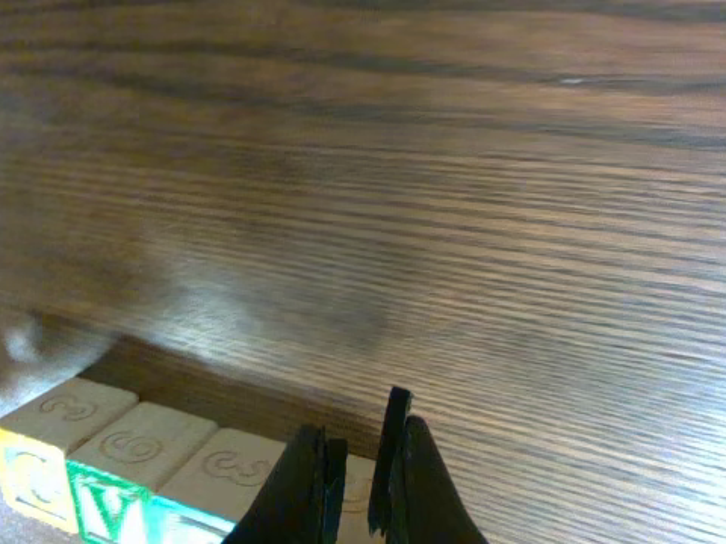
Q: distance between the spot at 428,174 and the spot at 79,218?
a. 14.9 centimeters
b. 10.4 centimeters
b
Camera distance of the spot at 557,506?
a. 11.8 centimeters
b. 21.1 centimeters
a
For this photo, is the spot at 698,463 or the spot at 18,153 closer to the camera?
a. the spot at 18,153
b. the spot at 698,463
b
